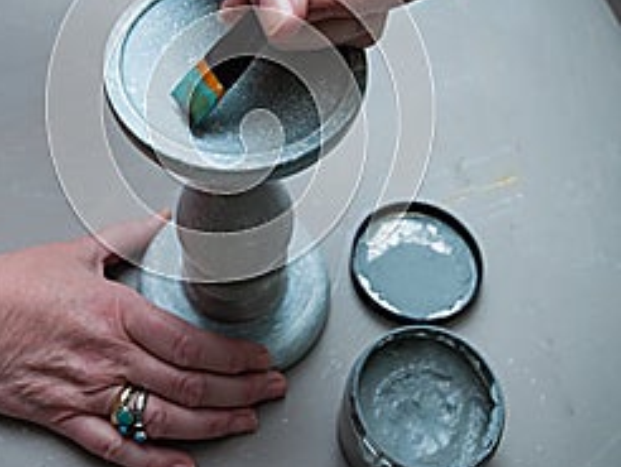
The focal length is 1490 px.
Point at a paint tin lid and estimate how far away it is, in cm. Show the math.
Location: (415, 263)
Edges: (357, 236), (475, 291)
Apparent size = √((475 − 357)² + (291 − 236)²) = 130 px
Actual size ≈ 5.9 cm
Distance = focal length × actual size ÷ apparent size = 1490 × 5.9 ÷ 130 = 67.6 cm
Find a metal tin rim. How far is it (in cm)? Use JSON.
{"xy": [483, 379], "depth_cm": 61.3}
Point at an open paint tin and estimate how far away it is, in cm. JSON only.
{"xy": [420, 415], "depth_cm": 61.4}
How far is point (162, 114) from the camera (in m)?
0.560
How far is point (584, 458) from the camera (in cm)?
61.6
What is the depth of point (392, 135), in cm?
71.1
